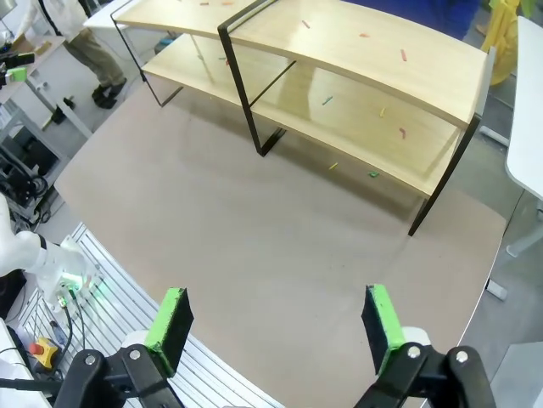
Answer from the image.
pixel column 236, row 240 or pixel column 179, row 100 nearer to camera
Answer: Pixel column 236, row 240
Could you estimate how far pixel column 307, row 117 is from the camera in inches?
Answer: 22.5 inches
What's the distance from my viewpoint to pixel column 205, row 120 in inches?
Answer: 32.9 inches
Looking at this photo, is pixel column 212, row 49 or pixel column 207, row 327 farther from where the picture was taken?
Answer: Pixel column 212, row 49
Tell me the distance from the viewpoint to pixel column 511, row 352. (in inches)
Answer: 43.3 inches
